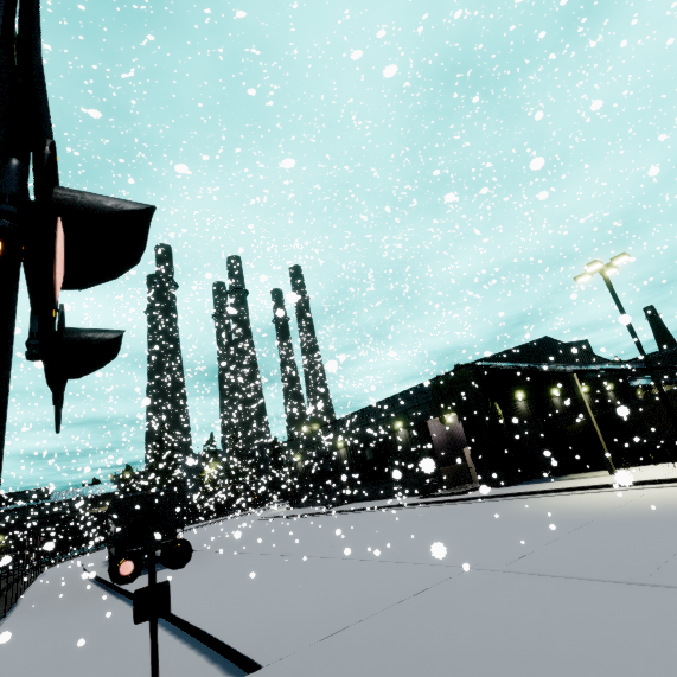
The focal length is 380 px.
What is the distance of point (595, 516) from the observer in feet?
40.1

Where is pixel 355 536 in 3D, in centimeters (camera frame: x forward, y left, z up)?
(1790, -79, -945)

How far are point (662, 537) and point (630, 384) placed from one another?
38.3 meters

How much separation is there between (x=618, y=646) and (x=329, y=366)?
478 cm

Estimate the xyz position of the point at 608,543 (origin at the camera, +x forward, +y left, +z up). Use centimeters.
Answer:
(922, -659, -502)

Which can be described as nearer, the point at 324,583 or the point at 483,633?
the point at 483,633

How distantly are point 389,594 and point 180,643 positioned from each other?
535 cm

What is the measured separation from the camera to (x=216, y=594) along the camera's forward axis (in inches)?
430

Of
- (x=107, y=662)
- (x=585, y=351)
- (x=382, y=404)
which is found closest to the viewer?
(x=107, y=662)

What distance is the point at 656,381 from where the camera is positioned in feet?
56.6

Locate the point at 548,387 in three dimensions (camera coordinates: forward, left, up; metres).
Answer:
(30.12, -16.62, -3.91)

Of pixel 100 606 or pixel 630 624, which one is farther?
pixel 100 606

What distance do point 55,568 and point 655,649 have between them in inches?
1720

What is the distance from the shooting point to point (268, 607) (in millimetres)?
8655

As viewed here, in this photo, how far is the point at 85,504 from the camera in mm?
62021

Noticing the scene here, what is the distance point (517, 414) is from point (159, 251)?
2447cm

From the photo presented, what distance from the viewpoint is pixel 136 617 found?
17.0 ft

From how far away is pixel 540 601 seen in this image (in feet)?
20.0

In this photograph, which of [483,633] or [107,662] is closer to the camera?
[483,633]

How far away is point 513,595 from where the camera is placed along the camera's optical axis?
653cm

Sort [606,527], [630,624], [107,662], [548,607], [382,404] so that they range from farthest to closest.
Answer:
1. [382,404]
2. [606,527]
3. [107,662]
4. [548,607]
5. [630,624]

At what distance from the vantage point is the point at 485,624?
568 cm

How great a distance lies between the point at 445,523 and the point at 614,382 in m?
30.6
